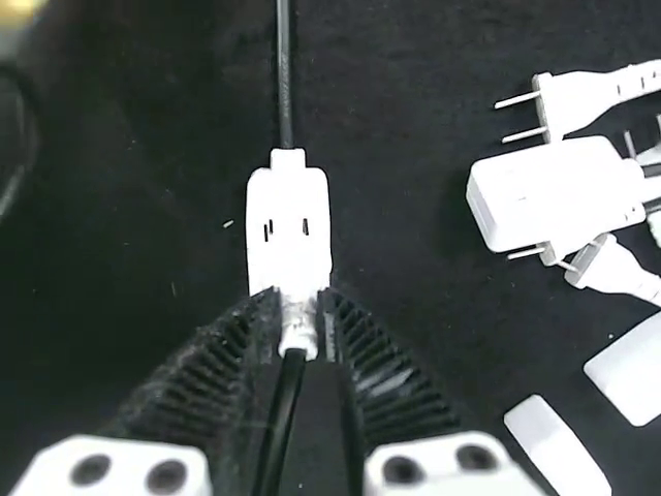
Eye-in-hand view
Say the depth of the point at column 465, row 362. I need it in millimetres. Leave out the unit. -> 210
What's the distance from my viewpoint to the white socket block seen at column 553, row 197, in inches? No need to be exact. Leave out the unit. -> 6
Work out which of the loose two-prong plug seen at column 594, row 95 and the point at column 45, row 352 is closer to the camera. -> loose two-prong plug seen at column 594, row 95
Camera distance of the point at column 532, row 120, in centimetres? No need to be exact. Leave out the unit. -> 17
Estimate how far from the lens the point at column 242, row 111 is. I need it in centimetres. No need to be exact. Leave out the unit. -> 17
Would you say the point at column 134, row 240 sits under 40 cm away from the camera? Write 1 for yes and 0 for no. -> 1
